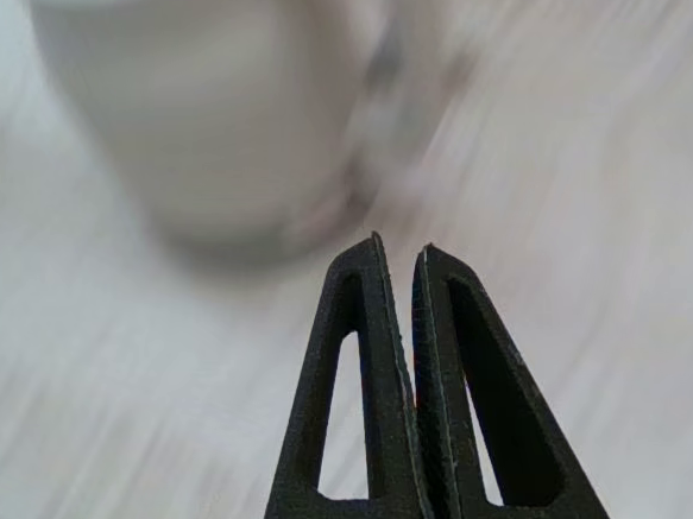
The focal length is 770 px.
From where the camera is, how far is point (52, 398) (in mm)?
404

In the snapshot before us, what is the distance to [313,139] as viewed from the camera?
1.141 feet

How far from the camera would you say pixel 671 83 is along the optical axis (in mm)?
434

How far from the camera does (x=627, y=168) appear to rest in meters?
0.416

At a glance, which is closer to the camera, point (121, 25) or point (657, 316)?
point (121, 25)

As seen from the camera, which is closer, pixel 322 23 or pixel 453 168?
pixel 322 23

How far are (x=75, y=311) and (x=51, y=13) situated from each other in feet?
0.633

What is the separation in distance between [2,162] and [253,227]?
0.216 m

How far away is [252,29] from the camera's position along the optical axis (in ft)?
0.962

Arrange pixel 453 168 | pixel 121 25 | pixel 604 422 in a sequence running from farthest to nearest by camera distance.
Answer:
pixel 453 168 > pixel 604 422 > pixel 121 25

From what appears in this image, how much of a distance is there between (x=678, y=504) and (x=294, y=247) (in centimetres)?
22.3

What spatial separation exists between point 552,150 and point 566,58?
0.210 ft

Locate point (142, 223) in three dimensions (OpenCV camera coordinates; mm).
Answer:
(-119, -21, 448)

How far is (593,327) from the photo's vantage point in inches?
14.83

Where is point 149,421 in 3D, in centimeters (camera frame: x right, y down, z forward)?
(-10.1, 8.3, 38.8)

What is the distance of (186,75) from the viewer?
297 mm

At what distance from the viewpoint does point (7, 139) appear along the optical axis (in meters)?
0.504

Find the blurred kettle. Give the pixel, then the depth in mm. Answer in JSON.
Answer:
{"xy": [202, 92], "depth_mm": 304}
